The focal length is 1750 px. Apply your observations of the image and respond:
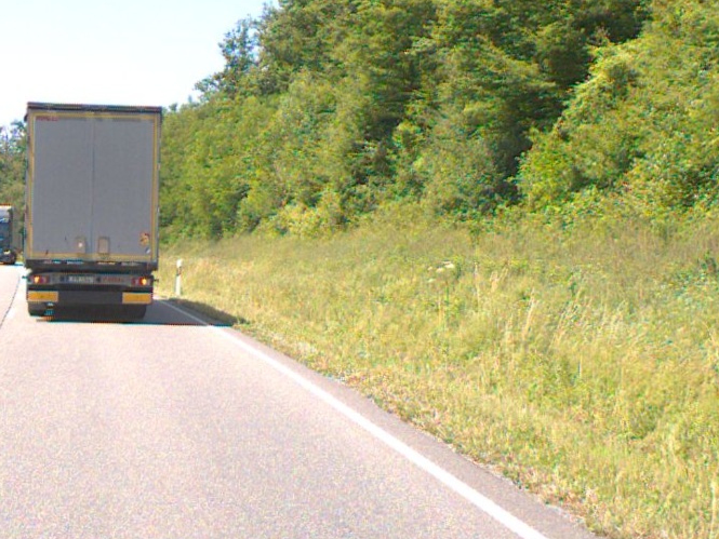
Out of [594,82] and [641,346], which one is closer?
[641,346]

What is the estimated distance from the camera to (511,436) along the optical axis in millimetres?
14352

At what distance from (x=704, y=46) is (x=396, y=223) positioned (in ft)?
82.9

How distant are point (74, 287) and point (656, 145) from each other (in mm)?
11066

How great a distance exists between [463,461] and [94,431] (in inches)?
128

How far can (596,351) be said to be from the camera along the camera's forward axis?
720 inches

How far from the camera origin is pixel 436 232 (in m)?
46.9

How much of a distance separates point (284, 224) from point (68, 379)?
196 ft

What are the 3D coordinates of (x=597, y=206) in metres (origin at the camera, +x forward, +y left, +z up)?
(35.78, -4.74, 1.21)

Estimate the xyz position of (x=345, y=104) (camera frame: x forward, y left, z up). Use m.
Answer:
(74.08, 0.63, 6.66)

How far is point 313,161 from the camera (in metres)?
74.0

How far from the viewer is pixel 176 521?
9.67 metres

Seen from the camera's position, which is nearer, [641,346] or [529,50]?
[641,346]

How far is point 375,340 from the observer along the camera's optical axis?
28.6 metres

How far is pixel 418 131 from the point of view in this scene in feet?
202

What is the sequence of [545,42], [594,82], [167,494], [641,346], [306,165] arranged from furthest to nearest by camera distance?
[306,165] → [545,42] → [594,82] → [641,346] → [167,494]

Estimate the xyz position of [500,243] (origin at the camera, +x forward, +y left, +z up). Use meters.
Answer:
(39.62, -3.12, 0.56)

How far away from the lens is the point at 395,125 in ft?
219

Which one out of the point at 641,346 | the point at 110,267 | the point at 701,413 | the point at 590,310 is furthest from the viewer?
the point at 110,267

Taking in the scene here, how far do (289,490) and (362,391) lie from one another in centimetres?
790

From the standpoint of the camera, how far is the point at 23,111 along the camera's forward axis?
32.0 metres

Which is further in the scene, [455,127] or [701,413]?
[455,127]

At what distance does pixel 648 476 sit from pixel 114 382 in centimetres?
854
